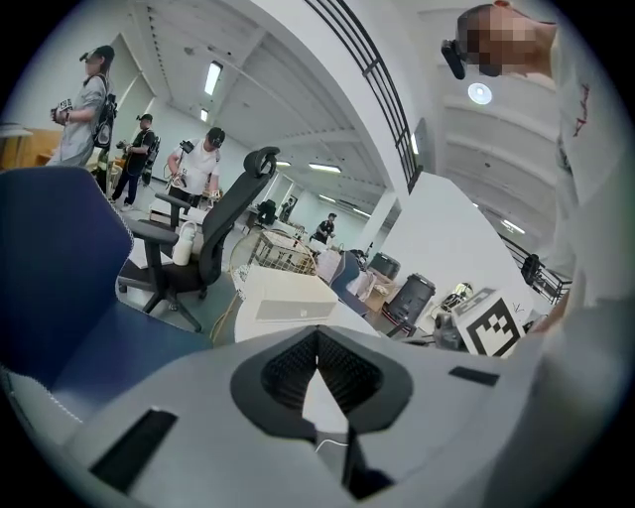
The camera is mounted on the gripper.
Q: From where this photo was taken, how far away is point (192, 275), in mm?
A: That's 593mm.
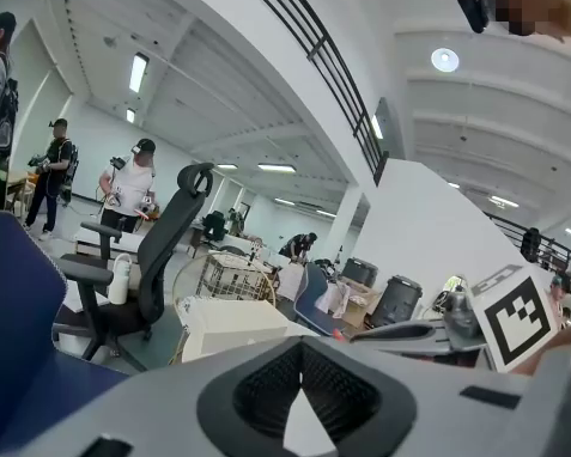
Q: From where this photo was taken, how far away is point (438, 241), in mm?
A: That's 2839mm.
